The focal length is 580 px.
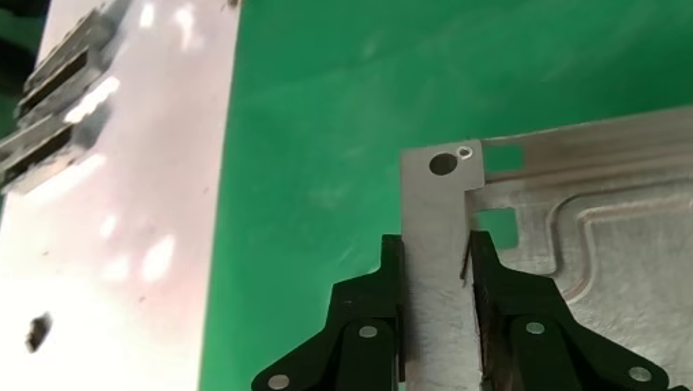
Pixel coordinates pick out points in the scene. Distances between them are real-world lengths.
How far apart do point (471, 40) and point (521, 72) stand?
3.4cm

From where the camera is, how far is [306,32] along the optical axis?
1.153ft

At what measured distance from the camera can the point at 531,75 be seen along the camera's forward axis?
10.17 inches

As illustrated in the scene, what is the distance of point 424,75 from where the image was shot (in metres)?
0.292

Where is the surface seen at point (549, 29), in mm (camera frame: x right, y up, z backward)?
(91, 74, -261)

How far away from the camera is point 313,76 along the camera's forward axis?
1.108 feet

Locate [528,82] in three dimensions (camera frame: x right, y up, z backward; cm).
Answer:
(8.1, 5.0, -25.8)

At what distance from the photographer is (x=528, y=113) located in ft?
0.831

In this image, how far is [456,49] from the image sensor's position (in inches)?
11.27

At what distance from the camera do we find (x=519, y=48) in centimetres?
26.7

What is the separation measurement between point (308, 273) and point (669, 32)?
0.635ft

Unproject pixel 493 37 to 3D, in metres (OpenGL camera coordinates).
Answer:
(0.070, 0.074, -0.276)

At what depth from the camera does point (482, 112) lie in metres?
0.267

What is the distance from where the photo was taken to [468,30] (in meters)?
0.285

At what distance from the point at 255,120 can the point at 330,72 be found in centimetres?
5.6

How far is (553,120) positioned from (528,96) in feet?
0.058
